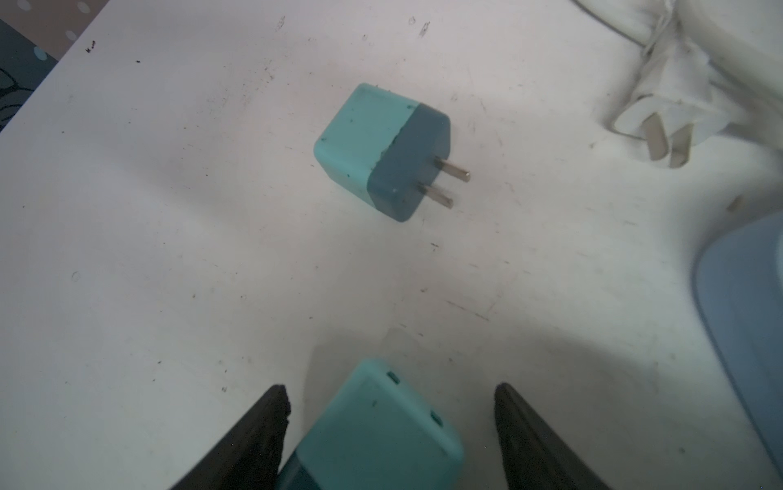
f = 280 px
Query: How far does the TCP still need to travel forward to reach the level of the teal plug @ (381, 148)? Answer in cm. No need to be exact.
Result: 5 cm.
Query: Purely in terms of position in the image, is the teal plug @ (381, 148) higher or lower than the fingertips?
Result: Higher.
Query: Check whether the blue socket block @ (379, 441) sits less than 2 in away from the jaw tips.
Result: Yes
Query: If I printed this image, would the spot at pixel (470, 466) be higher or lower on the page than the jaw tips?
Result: Lower.
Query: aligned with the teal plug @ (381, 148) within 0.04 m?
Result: No
